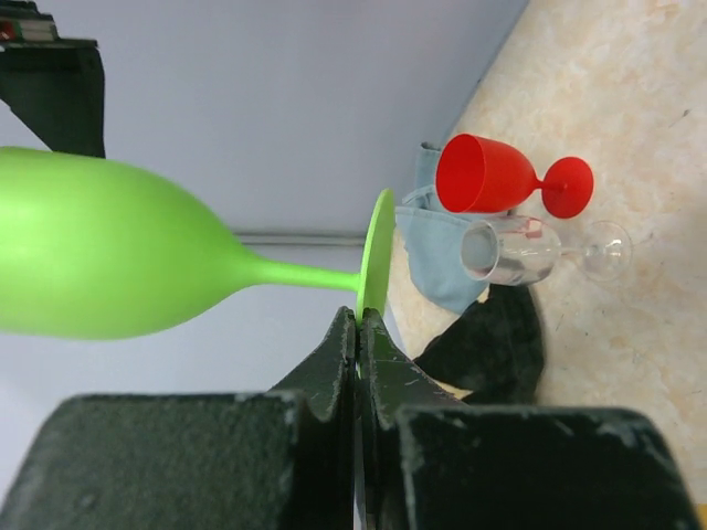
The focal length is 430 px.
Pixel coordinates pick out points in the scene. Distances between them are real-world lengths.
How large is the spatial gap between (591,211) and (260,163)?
1.764 feet

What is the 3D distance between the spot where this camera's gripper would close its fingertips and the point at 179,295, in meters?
0.062

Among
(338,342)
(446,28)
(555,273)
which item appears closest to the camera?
(338,342)

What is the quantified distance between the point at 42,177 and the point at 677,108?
20.03 inches

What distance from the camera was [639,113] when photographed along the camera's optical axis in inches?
17.55

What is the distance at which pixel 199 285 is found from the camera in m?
0.147

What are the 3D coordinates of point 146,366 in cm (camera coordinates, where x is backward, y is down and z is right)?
(-71.8, 16.8, -35.6)

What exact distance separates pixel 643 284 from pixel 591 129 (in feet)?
0.613

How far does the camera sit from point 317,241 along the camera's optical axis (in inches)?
38.40

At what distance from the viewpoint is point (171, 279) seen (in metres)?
0.142

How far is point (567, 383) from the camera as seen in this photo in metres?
0.529

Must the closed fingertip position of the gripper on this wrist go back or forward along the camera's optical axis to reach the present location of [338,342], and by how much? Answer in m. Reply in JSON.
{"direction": "back", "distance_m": 0.038}

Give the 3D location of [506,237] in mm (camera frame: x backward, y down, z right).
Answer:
(-389, -25, 133)

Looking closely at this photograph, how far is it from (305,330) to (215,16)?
0.550 metres

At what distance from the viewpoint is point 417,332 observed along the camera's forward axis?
0.846 meters

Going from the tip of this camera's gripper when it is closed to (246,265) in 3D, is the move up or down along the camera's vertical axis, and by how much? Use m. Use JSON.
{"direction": "up", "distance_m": 0.019}

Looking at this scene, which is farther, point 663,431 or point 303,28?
point 303,28

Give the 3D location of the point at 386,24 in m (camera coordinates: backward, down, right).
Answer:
(-0.613, -0.345, 0.039)

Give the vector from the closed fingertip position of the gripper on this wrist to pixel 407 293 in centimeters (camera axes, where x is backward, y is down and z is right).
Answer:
(-73.2, 3.7, 9.7)

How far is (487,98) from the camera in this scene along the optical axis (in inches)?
25.85

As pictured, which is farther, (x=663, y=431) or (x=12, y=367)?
(x=12, y=367)

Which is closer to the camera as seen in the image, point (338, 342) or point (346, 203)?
point (338, 342)

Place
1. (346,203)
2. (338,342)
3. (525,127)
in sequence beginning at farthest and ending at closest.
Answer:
(346,203), (525,127), (338,342)

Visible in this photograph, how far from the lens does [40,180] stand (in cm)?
13.3

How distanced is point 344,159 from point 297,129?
0.117 m

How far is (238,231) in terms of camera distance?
905 millimetres

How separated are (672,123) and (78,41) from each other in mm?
497
